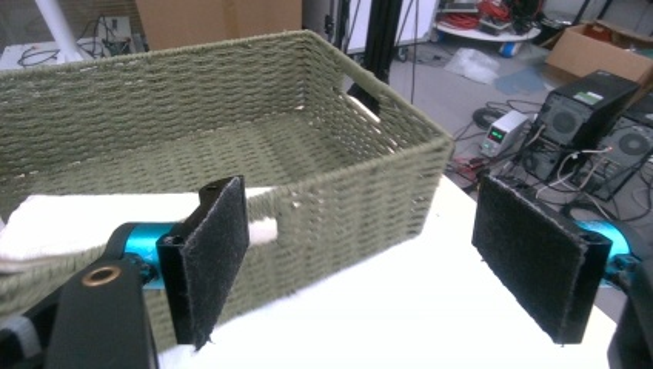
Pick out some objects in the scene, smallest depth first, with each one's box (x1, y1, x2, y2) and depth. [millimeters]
1. black speaker: [471, 175, 611, 344]; 92 mm
2. green woven basket: [0, 32, 453, 320]; 235 mm
3. black speaker: [571, 92, 653, 200]; 1213 mm
4. black speaker: [524, 71, 639, 180]; 1230 mm
5. power supply: [481, 111, 528, 157]; 1426 mm
6. cardboard box: [547, 23, 653, 91]; 1980 mm
7. clear plastic bag: [445, 48, 499, 85]; 2242 mm
8. power supply: [477, 17, 513, 35]; 2393 mm
9. red cable: [442, 14, 479, 29]; 2503 mm

